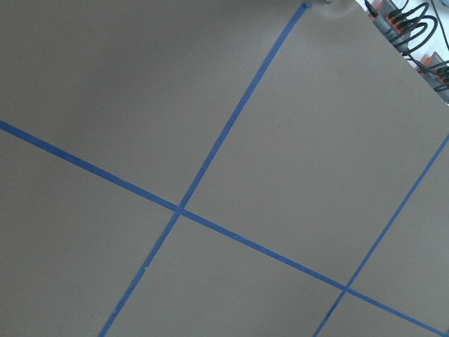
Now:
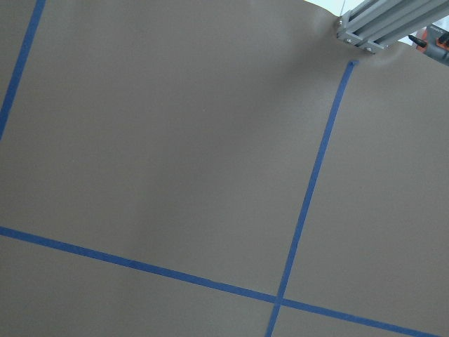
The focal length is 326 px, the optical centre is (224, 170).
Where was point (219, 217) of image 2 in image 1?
[140, 119]
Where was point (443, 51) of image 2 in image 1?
[389, 27]
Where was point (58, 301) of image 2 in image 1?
out of view
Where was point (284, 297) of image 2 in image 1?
[185, 208]
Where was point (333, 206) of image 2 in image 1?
[250, 138]
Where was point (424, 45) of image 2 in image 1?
[375, 15]
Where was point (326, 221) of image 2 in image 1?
[241, 149]
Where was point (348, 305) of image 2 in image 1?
[240, 227]
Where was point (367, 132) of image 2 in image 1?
[299, 77]
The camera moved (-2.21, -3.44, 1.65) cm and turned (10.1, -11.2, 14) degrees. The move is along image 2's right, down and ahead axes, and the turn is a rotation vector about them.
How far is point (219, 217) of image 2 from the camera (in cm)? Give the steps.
Same point in image 1: (140, 119)
Lens distortion: small
With the camera's turn undone = (140, 119) rotated by (-10.1, 11.2, -14) degrees = (203, 191)
Disparity in y = 191 - 217 = -26 px
Pixels from centre = 191 - 170 = 21 px
Depth = (focal length * move down - pixels from centre * move ahead) / disparity = (326 * (-3.44) - 21 * 1.65) / (-26) = (-1121.44 - 34.65) / (-26) = -1156.09 / (-26) = 44.5 cm
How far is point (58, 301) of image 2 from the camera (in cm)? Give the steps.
Same point in image 1: out of view, so can't triangulate
Estimated depth ~ 40.2 cm
